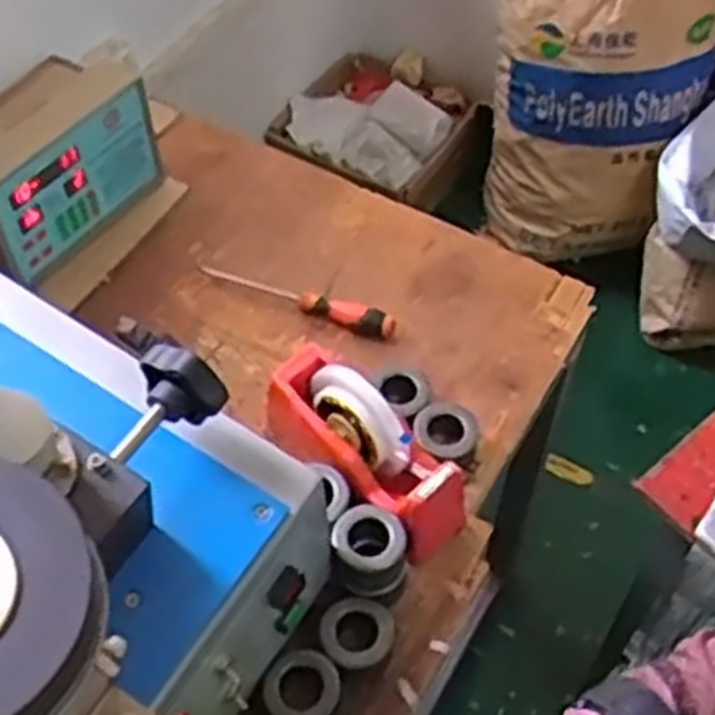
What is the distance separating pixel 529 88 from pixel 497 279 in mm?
691

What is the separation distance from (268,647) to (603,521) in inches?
34.82

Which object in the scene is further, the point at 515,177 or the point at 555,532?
the point at 515,177

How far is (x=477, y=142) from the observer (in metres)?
1.847

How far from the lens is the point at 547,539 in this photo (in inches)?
62.25

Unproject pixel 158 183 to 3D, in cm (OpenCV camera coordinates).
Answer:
(-23.1, -20.2, 117.9)

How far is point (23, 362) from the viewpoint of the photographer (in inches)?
30.72

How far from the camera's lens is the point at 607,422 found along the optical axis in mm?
1722

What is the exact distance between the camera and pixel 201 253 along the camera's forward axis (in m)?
1.114

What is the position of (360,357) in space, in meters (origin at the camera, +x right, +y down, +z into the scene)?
(0.003, 0.000, 1.039)

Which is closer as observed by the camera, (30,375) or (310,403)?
(30,375)

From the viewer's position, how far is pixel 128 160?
1.112 m

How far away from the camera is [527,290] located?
3.588 feet

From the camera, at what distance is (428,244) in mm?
1120

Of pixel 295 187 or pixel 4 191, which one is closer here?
pixel 4 191

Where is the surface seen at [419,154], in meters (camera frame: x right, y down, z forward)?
(0.114, -0.376, 1.862)

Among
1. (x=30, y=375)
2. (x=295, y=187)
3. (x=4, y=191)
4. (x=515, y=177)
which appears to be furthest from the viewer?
(x=515, y=177)

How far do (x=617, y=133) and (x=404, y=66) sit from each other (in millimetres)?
532

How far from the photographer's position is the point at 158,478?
735mm

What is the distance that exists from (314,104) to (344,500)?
3.935ft

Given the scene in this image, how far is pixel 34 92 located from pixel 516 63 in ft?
2.577

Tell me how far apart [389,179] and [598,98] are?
1.288 ft

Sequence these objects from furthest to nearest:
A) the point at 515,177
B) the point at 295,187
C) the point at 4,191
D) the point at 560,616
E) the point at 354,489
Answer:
the point at 515,177 → the point at 560,616 → the point at 295,187 → the point at 4,191 → the point at 354,489
